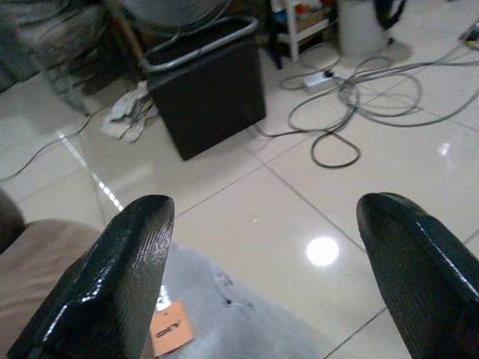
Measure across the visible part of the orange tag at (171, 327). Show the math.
True size ≈ 4.4 cm
Edge pixels: (151, 337), (189, 319)
Size in pixels = √((189 − 151)² + (337 − 319)²) = 42 px
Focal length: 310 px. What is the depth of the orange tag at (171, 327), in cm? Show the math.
Distance from the camera = focal length × true size / size in pixels = 310 × 4.4 / 42 = 32.5 cm
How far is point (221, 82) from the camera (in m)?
1.006
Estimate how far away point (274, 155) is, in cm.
103.2
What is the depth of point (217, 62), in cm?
95.7
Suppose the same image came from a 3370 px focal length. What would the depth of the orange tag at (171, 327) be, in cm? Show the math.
Distance from the camera = focal length × true size / size in pixels = 3370 × 4.4 / 42 = 353.0 cm
